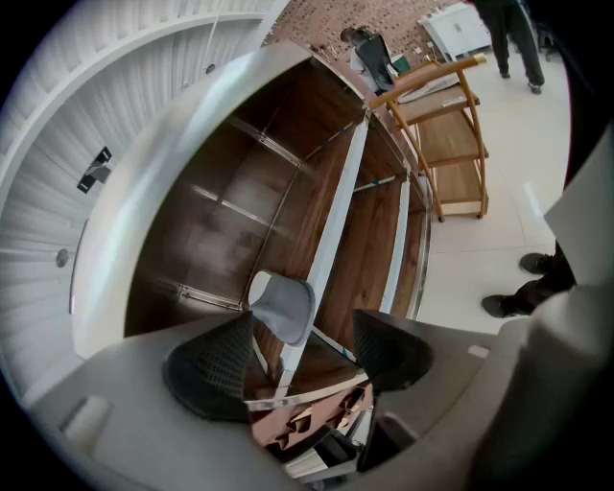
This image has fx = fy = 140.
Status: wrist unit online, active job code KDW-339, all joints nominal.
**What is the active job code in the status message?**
The active job code is KDW-339.

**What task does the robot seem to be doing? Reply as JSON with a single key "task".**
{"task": "placing or picking up a grey object at a wood-lined shelf unit"}

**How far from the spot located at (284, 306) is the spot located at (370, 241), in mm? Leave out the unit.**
429

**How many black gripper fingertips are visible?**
Two

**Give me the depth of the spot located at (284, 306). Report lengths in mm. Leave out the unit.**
214

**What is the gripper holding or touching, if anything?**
Possibly a smooth grey object, though contact isn't clear

